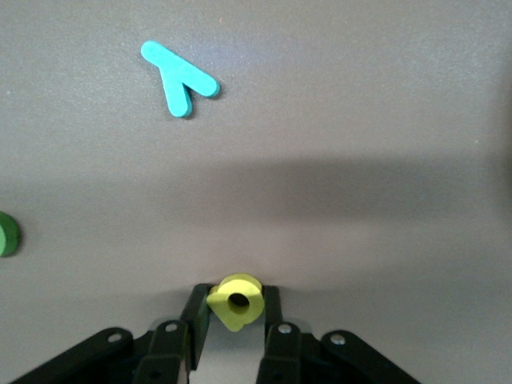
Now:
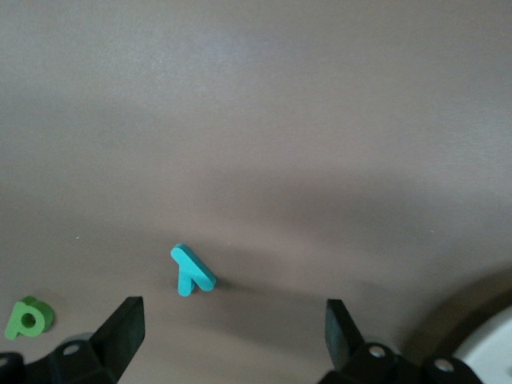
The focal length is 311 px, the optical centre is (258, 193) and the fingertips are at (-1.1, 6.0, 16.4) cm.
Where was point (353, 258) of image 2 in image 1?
out of view
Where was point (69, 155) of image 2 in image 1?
out of view
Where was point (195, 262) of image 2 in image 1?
[180, 57]
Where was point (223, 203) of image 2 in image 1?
out of view
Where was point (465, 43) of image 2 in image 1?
out of view
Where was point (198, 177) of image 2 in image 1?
out of view
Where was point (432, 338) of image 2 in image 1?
out of view
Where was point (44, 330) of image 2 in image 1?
[6, 252]
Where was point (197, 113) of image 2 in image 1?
out of view
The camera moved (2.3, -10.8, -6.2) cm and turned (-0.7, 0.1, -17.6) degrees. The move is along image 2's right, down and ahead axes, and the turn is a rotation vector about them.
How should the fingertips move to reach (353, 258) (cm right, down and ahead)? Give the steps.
Same point in image 1: out of view, so can't triangulate
Estimated depth ≈ 19.1 cm
Right of the camera = (x − centre x) × depth / focal length = (353 − 258) × 19.1 / 311 = 5.8 cm
Down from the camera = (y − centre y) × depth / focal length = (258 − 193) × 19.1 / 311 = 4.0 cm
Offset = (right, down, depth) − fingertips = (5.8, 4.0, 19.1) − (-1.1, 6.0, 16.4) = (6.9, -2.0, 2.7) cm
Would the fingertips close on that exact spot? no
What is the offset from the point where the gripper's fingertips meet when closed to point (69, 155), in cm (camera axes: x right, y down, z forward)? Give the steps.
Same point in image 1: out of view, so can't triangulate
Estimated depth ≈ 19.2 cm
Right of the camera = (x − centre x) × depth / focal length = (69 − 258) × 19.2 / 311 = -11.7 cm
Down from the camera = (y − centre y) × depth / focal length = (155 − 193) × 19.2 / 311 = -2.3 cm
Offset = (right, down, depth) − fingertips = (-11.7, -2.3, 19.2) − (-1.1, 6.0, 16.4) = (-10.6, -8.3, 2.8) cm
Would the fingertips close on that exact spot? no
